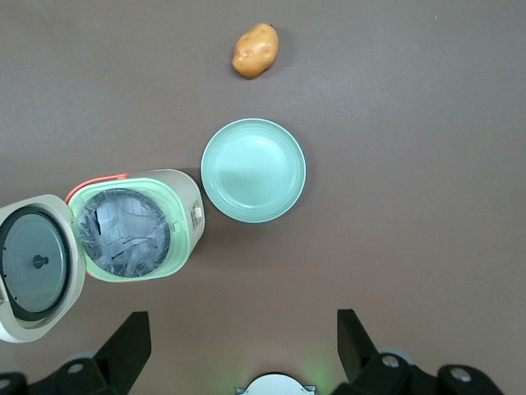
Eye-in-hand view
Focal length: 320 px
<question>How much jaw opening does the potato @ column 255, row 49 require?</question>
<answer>9.4 centimeters</answer>
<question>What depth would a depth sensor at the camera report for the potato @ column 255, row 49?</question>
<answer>53.3 centimeters</answer>
